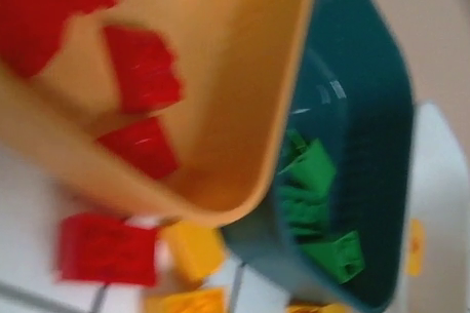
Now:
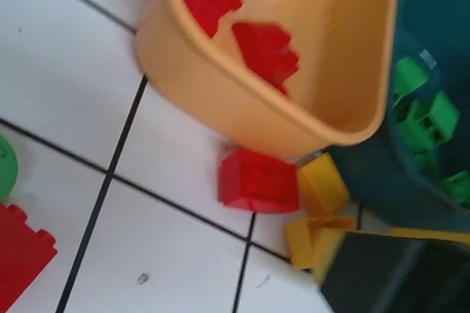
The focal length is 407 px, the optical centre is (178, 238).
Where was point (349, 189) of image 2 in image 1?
[229, 246]
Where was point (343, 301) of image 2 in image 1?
out of view
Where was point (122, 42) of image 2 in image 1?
out of view
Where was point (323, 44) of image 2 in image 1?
[222, 63]
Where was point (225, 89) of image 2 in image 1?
[51, 142]
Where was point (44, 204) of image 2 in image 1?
out of view
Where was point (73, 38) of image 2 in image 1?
out of view
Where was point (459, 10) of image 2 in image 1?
[371, 44]
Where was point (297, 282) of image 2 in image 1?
out of view
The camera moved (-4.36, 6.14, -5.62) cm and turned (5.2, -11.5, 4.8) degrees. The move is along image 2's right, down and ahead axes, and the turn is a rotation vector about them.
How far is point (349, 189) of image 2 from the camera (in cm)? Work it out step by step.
Same point in image 1: (229, 246)
Lens distortion: small
Corrected for the turn = (229, 246) rotated by (-5.2, 11.5, -4.8) degrees = (318, 276)
Disparity in y = 276 − 189 = 87 px
Pixels from centre = 276 − 238 = 38 px
Depth = (focal length × move down − pixels from centre × move ahead) / disparity = (407 × 6.14 − 38 × (-5.62)) / 87 = (2498.98 − (-213.56)) / 87 = 2712.54 / 87 = 31.2 cm
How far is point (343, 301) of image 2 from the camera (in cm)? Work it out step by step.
Same point in image 1: out of view, so can't triangulate
Depth ≈ 20.6 cm
